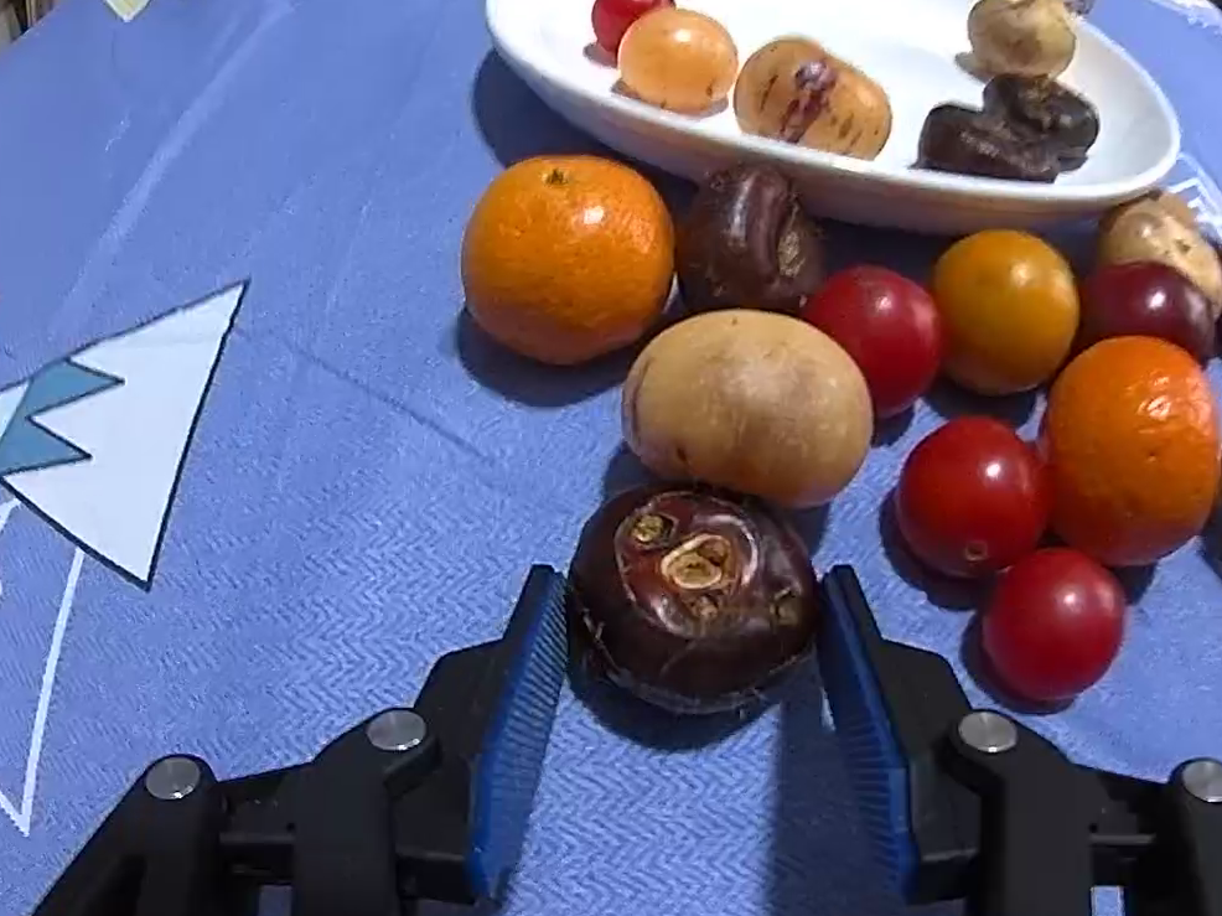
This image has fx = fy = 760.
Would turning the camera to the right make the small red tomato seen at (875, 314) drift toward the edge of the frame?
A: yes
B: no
B
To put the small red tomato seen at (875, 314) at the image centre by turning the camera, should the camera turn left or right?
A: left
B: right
B
